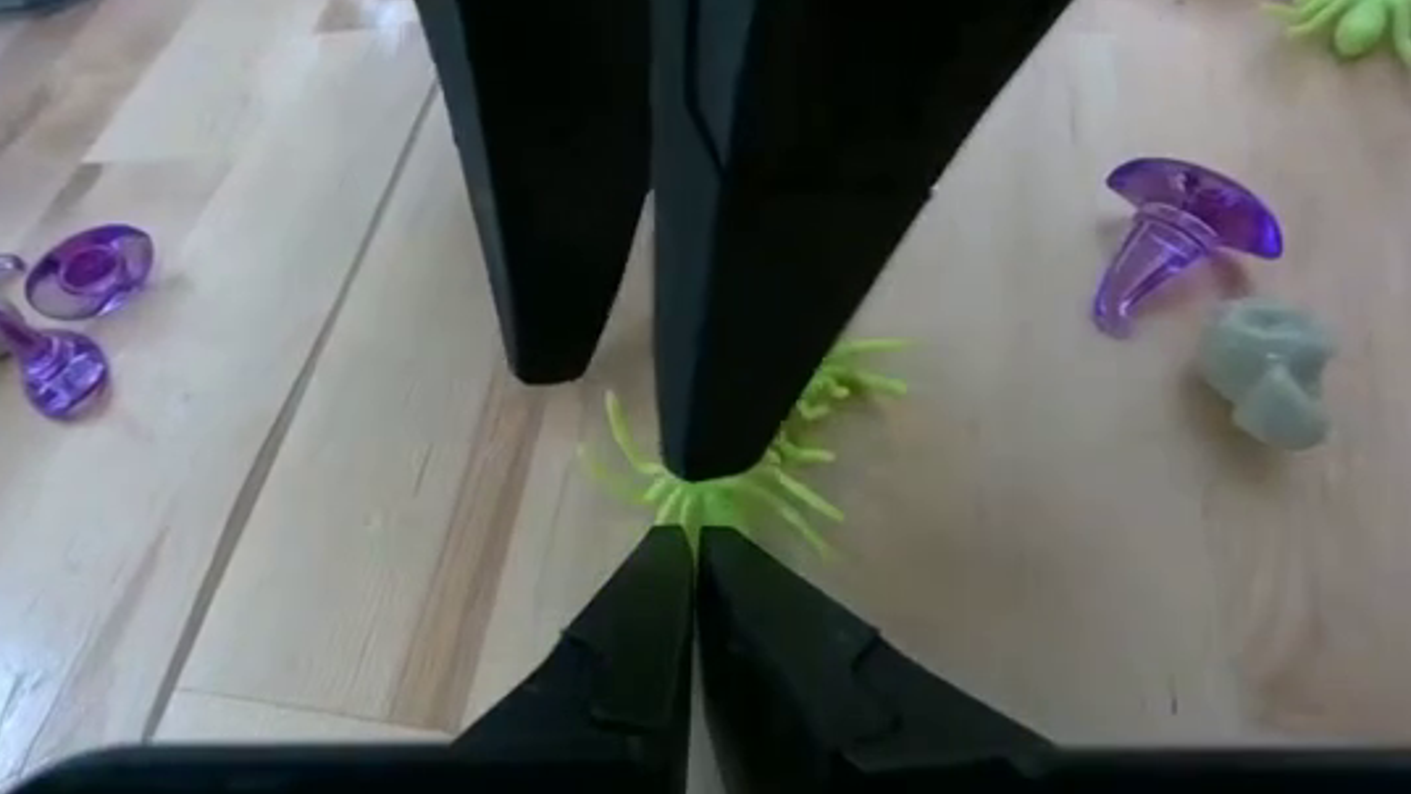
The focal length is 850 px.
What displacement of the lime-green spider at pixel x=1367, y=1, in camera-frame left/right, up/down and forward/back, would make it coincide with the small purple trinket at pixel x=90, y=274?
left: 8.8 inches / down: 1.6 inches / forward: 1.1 inches

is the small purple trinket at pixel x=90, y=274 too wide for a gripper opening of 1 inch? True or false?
false

